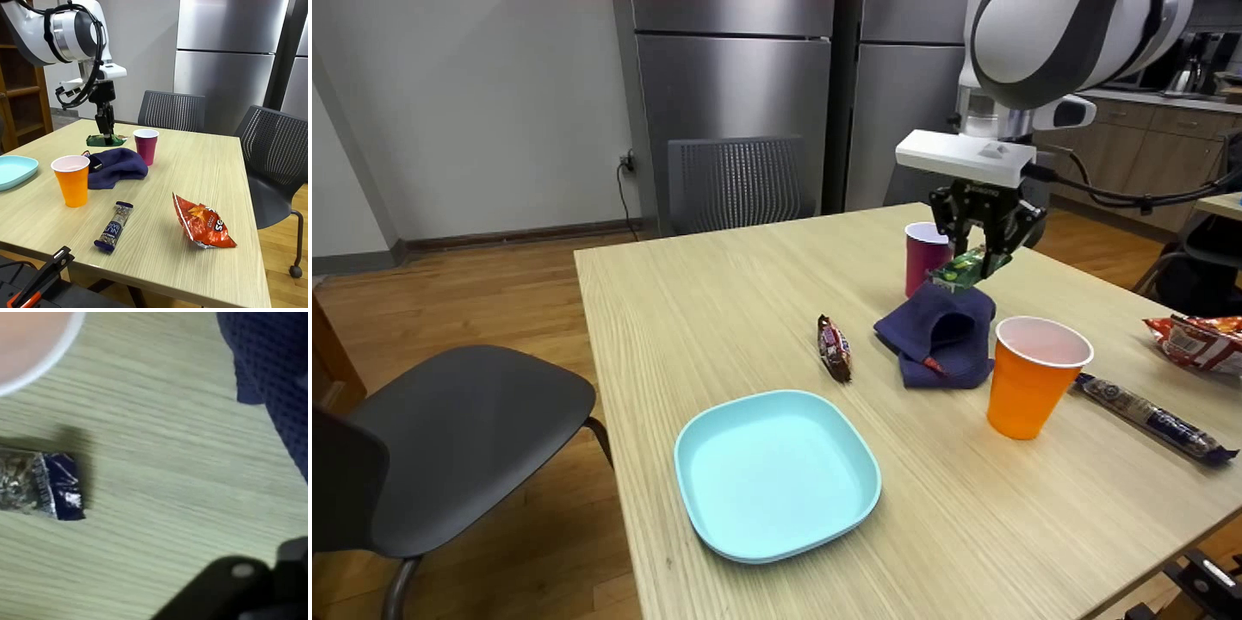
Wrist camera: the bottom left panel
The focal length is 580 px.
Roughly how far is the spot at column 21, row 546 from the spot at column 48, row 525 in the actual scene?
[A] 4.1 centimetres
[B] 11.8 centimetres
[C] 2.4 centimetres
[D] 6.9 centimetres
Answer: C
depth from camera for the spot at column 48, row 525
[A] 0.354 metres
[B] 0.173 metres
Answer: A
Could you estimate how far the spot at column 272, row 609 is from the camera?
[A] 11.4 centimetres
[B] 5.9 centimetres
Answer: A
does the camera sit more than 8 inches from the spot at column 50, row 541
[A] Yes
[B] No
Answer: A
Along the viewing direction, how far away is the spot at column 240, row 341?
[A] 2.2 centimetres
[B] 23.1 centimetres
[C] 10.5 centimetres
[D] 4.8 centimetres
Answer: B
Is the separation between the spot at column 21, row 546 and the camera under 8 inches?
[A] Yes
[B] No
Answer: B
